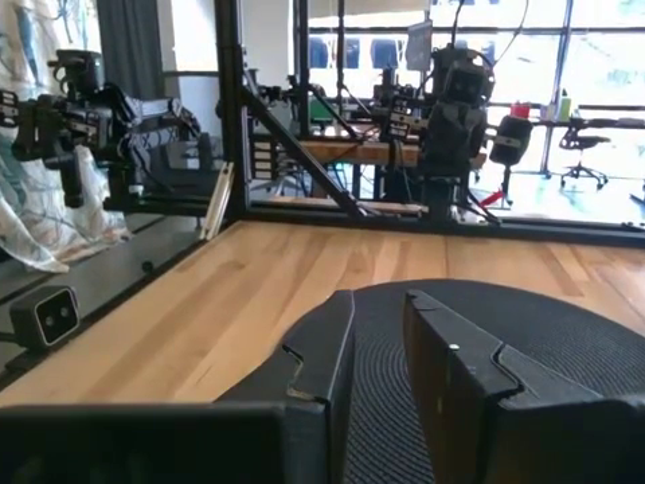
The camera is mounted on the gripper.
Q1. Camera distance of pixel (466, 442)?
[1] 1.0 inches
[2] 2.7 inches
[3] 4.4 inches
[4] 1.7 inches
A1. 2

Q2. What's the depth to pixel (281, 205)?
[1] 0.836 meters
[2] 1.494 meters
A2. 1

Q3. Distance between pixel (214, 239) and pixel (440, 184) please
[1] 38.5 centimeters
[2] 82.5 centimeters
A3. 1

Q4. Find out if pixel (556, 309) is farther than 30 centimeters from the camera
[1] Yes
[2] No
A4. 1

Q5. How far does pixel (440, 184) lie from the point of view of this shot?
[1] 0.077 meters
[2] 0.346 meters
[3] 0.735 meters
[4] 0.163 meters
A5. 3

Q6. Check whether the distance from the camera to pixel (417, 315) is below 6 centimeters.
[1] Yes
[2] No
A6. 2

